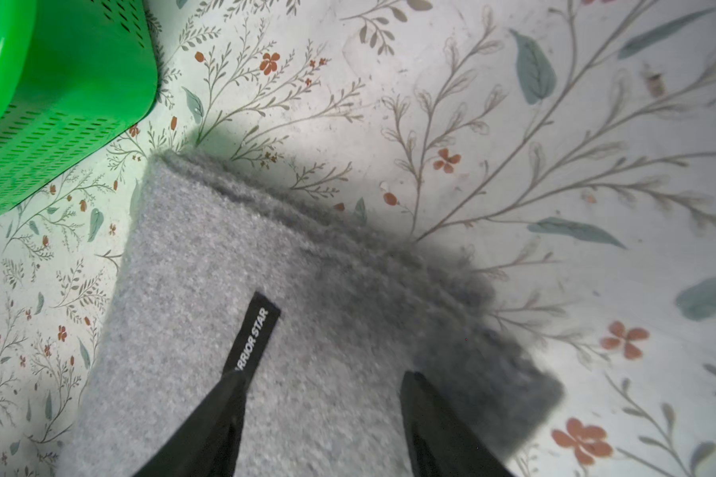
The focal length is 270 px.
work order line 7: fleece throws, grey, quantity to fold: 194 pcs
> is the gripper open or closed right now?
it's open
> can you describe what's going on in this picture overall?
a folded fuzzy grey fabric item with a small black label lies on a white surface printed with leafy branches and little orange-red flowers. part of a bright green plastic container with slotted holes shows in the top left corner. two dark gripper fingers reach in from the bottom edge, over the fabric.
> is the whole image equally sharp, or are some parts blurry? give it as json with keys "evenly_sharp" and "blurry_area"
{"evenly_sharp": false, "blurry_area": "right side"}
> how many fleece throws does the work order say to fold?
194 pcs
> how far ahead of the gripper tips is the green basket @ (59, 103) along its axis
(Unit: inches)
That'd be 5 inches.
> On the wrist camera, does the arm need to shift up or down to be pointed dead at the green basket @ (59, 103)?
Up.
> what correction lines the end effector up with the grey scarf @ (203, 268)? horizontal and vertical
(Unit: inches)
Adjust 3 inches left and 0 inches up.
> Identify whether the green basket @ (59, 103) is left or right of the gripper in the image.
The green basket @ (59, 103)? left.
